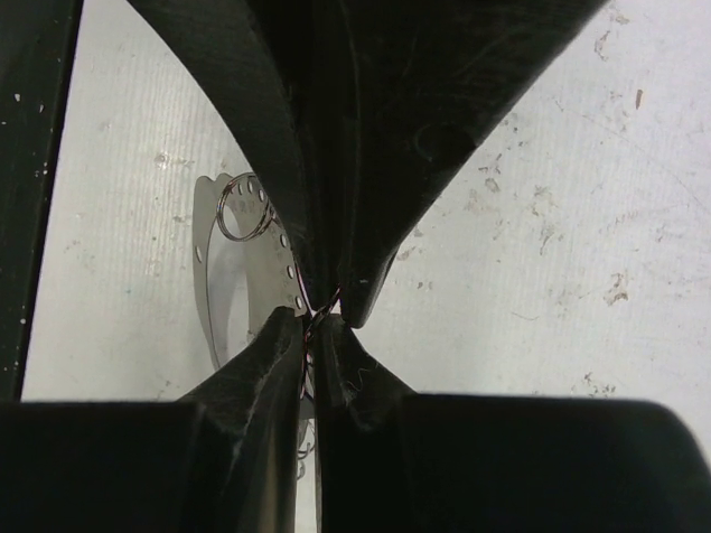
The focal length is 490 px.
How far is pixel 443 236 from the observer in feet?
0.993

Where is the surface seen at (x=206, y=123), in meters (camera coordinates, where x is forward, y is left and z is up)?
(0.280, 0.088, 0.084)

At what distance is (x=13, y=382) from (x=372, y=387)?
0.890 ft

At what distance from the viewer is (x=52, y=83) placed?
26.6 cm

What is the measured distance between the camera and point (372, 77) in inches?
2.45

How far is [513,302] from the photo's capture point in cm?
31.0

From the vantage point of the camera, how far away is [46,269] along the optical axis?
267 mm

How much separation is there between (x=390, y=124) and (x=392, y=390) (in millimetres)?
45

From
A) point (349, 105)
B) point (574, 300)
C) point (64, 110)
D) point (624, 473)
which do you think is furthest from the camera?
point (574, 300)

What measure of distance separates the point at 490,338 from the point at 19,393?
0.282 m

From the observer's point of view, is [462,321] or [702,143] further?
[702,143]

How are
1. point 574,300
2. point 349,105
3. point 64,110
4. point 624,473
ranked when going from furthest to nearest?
point 574,300, point 64,110, point 349,105, point 624,473

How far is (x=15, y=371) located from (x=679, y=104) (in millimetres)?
440

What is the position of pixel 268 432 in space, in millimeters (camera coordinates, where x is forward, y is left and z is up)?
(73, 13, -25)

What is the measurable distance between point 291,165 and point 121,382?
244 millimetres

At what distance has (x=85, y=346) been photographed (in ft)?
0.887

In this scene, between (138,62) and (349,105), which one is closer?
(349,105)

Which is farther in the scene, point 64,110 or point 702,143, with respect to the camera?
point 702,143

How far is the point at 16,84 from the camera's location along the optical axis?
0.262 m

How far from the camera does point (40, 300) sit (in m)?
0.266

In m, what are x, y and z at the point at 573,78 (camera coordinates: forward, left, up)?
(0.315, -0.137, 0.118)

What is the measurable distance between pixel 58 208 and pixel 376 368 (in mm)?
251

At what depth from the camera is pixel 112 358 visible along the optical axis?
0.273 meters
